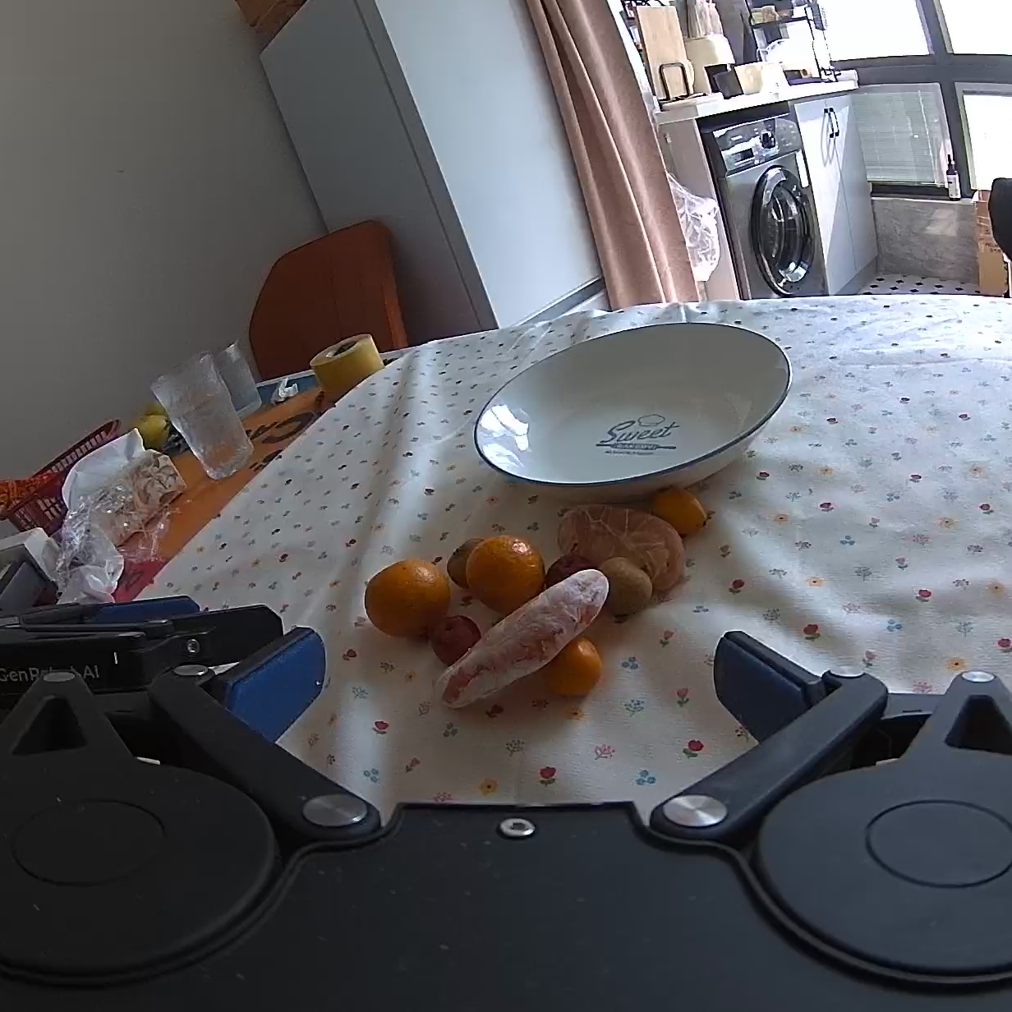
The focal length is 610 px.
To reach the fruit @ (x=409, y=595), which way would the red basket @ (x=44, y=509) need to slide across the image, right or left?
Right.

compared to the white plate @ (x=632, y=413), is the red basket @ (x=44, y=509) closer to or farther from the camera?
Farther.

If the robot picked up the white plate @ (x=632, y=413), which horizontal direction would it need to carry it to reach the fruit @ (x=409, y=595)?
Left.

With respect to the picture, does the fruit @ (x=409, y=595) head down or up to reach the white plate @ (x=632, y=413)?
Up.

Seen from the camera, does the red basket @ (x=44, y=509) appear closer or farther than the fruit @ (x=409, y=595)?
Farther.

Is the gripper opening of 0.086 m wide enough to fit around the fruit @ (x=409, y=595)?
Yes.

